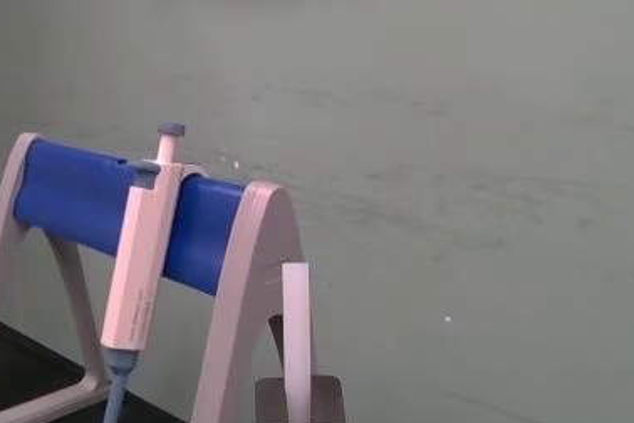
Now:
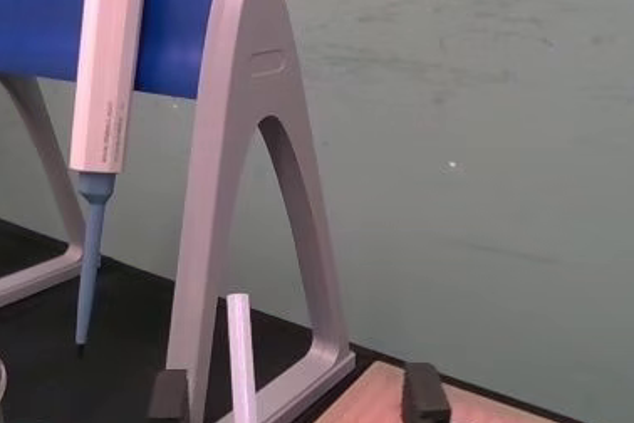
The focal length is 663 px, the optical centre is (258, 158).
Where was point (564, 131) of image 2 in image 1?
[551, 302]
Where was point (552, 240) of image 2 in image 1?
[539, 403]
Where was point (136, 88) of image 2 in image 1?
[164, 275]
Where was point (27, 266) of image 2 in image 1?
[47, 392]
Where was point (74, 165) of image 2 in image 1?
[105, 341]
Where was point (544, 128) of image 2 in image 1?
[533, 296]
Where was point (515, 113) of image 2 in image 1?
[507, 279]
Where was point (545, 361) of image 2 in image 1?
out of view
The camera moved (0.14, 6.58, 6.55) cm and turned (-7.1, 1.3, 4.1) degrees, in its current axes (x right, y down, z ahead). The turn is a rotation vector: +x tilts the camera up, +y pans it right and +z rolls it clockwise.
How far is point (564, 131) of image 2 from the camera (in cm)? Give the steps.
Match in image 1: (551, 302)
Lens distortion: small
Corrected for the turn = (551, 302) rotated by (7.1, -1.3, -4.1) degrees = (535, 197)
Shift in y = 197 − 131 = 66 px
Pixels from centre = 197 − 158 = 39 px
Depth = (focal length × move down − pixels from centre × move ahead) / shift = (663 × 6.58 − 39 × 6.55) / 66 = (4362.54 − 255.45) / 66 = 4107.09 / 66 = 62.2 cm
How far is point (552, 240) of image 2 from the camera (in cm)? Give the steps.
Match in image 1: (539, 403)
Lens distortion: small
Corrected for the turn = (539, 403) rotated by (7.1, -1.3, -4.1) degrees = (525, 293)
Shift in y = 293 − 240 = 53 px
Pixels from centre = 293 − 158 = 135 px
Depth = (focal length × move down − pixels from centre × move ahead) / shift = (663 × 6.58 − 135 × 6.55) / 53 = (4362.54 − 884.25) / 53 = 3478.29 / 53 = 65.6 cm
